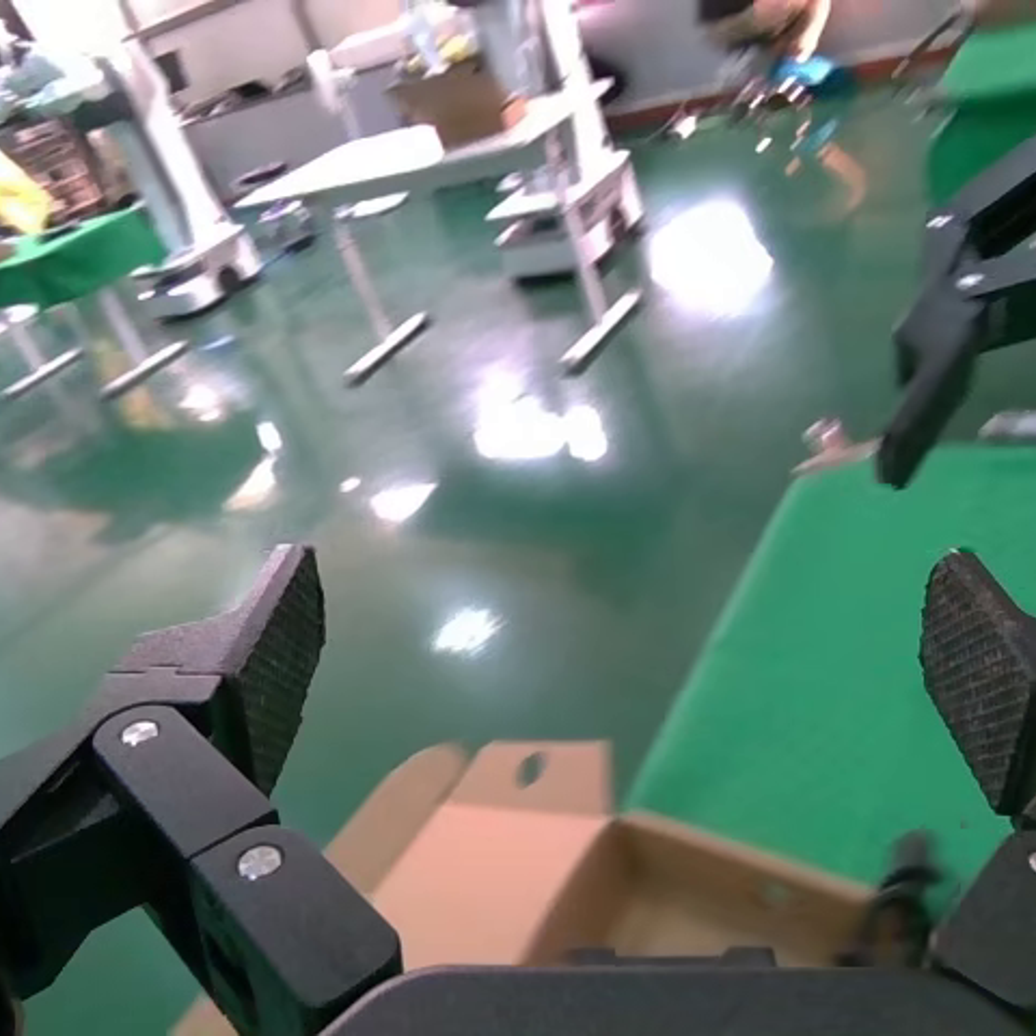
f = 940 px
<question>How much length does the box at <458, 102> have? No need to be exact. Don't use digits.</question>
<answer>One foot.</answer>
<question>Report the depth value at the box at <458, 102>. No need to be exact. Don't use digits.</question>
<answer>Ten feet.</answer>
